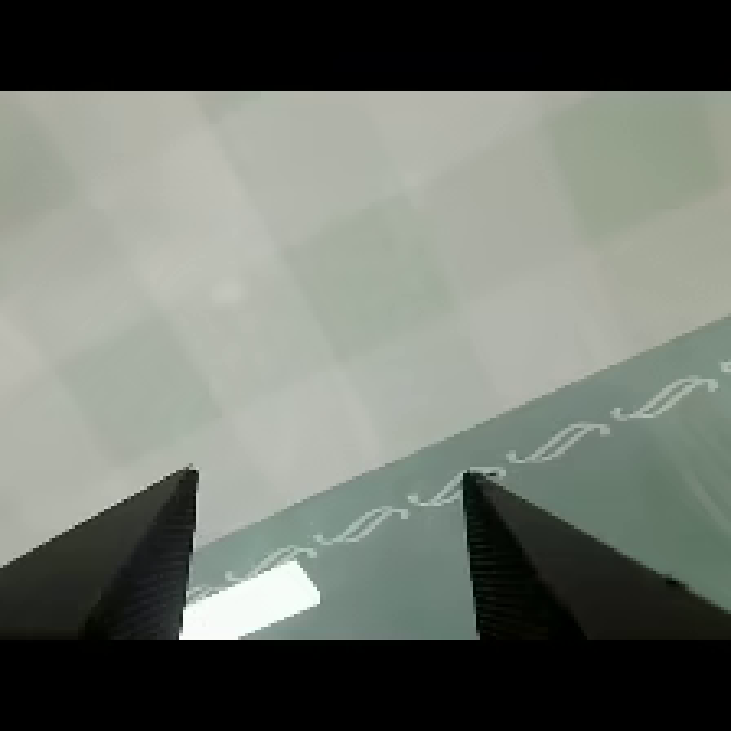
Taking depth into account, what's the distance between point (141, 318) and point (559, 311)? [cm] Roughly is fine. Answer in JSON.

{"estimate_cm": 13}

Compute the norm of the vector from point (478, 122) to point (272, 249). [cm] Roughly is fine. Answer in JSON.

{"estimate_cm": 7}

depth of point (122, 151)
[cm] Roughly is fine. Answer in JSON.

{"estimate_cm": 22}

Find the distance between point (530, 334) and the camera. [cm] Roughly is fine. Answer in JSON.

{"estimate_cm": 24}

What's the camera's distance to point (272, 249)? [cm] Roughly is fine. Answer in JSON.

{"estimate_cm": 23}

